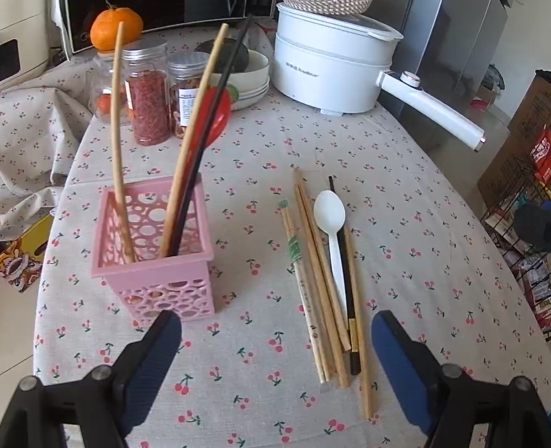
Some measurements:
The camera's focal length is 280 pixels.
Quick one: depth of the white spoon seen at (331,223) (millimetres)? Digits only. 304
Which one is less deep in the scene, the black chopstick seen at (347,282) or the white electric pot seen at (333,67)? black chopstick
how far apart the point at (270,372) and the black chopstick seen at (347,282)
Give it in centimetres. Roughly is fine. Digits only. 11
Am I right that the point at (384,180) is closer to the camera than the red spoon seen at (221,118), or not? no
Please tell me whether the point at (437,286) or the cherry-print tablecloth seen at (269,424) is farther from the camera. point at (437,286)
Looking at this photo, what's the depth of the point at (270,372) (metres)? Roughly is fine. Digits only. 0.21
